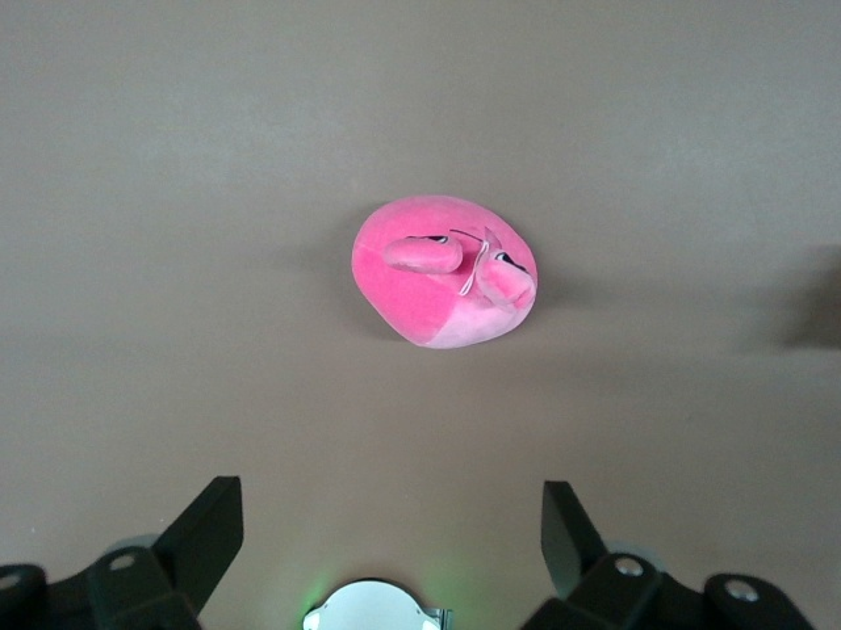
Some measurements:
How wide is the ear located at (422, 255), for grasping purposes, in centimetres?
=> 2.9
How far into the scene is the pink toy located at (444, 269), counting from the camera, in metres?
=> 0.395
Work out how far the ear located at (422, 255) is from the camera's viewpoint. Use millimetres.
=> 392
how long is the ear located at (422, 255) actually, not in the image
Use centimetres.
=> 6.3
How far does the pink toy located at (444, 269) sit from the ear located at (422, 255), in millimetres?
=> 21
